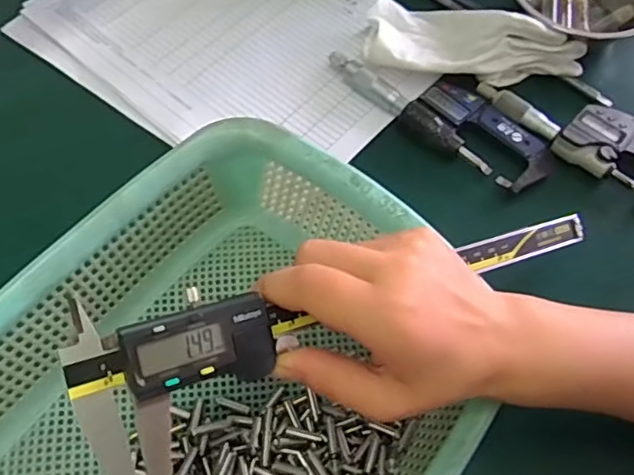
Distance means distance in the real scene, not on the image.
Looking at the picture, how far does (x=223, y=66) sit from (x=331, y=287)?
298 millimetres

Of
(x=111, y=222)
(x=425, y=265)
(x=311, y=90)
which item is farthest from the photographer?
(x=311, y=90)

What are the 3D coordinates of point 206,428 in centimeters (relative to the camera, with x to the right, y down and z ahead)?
(-6.4, 11.1, 34.7)

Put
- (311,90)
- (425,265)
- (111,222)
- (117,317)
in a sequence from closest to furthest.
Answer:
(425,265), (111,222), (117,317), (311,90)

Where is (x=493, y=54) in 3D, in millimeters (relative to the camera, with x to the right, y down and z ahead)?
(134, -139, 442)

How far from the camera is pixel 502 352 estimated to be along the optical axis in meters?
0.266

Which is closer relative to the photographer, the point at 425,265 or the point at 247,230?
the point at 425,265

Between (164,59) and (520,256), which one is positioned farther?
(164,59)

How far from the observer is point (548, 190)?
1.402 ft

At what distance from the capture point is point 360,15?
1.626 ft

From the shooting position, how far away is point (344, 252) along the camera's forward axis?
25.5 cm

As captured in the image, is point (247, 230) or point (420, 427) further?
point (247, 230)

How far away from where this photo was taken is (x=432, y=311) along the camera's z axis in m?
0.242

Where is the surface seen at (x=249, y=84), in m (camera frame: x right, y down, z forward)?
(-0.053, -0.121, 0.475)

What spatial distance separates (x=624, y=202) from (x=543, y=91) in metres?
0.115

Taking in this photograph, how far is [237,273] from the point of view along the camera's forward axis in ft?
1.253

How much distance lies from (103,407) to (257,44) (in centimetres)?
34.7

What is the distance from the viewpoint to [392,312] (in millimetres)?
236

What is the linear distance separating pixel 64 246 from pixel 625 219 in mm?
369

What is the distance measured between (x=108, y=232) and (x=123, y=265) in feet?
0.105

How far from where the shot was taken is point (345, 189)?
13.09 inches

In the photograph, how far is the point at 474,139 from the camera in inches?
17.11

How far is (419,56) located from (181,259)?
0.230 metres
